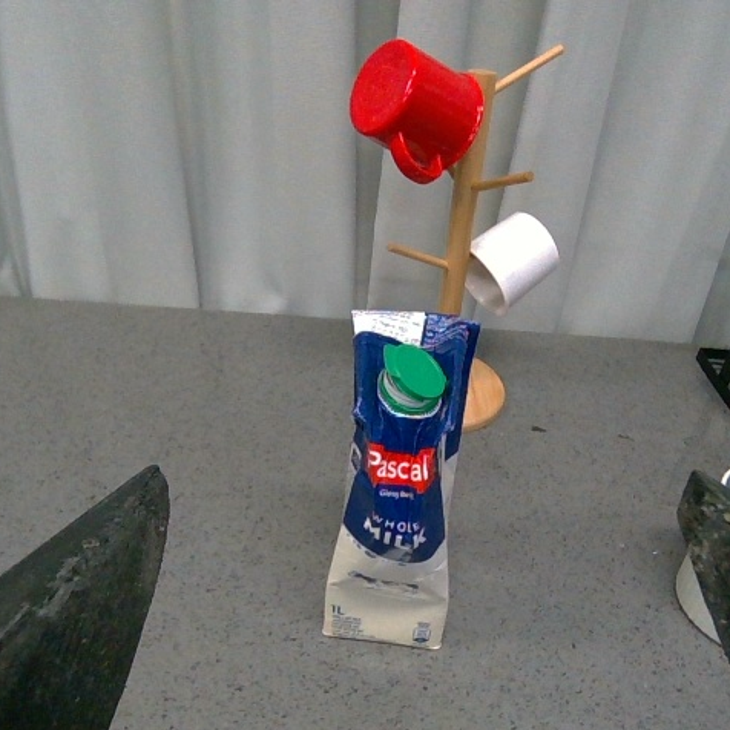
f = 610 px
Operator: Any idea how wide the red mug at (x=419, y=106) is?
A: 165 mm B: 91 mm
Robot: B
Operator: Does the cup at (x=514, y=253) measure wider than 25 mm across?
A: No B: Yes
Robot: B
Operator: So how long's the cup at (x=514, y=253)?
A: 193 mm B: 411 mm C: 90 mm
Robot: C
Operator: Give me the range from the camera to the wooden mug tree at (x=488, y=394).
A: 587 mm B: 401 mm
Robot: A
Operator: Could you figure out which of the red mug at (x=419, y=106) and the cup at (x=514, y=253) is farther away?
A: the red mug B: the cup
Robot: B
